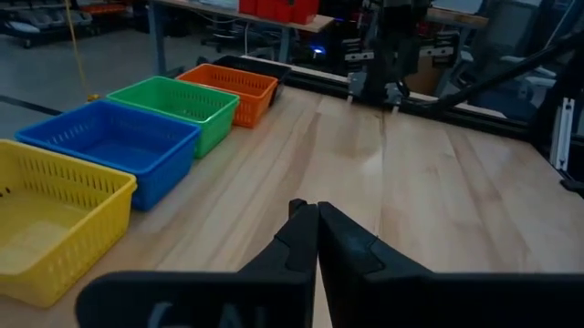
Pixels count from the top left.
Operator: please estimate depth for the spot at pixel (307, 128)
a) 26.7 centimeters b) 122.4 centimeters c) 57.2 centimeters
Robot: c) 57.2 centimeters
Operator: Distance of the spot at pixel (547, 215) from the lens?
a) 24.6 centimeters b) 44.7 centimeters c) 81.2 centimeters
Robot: b) 44.7 centimeters
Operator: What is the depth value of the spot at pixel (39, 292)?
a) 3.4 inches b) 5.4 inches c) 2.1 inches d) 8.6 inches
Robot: d) 8.6 inches
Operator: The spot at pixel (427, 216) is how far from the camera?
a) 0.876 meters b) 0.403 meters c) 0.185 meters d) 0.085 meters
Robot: b) 0.403 meters
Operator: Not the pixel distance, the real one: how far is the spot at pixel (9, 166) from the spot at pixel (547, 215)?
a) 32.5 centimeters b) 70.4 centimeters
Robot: b) 70.4 centimeters
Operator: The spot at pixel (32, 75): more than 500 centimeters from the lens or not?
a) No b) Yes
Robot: a) No
